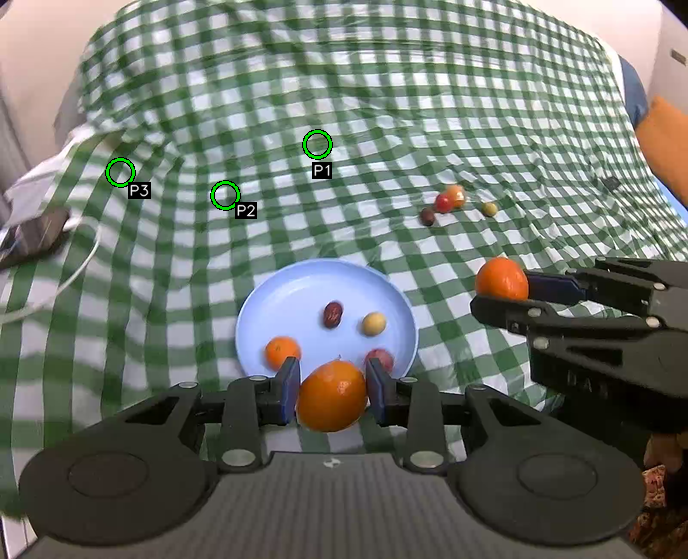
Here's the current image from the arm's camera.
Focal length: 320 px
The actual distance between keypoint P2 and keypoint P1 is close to 22 cm.
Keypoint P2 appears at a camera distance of 54 cm.
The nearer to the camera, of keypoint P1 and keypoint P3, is keypoint P3.
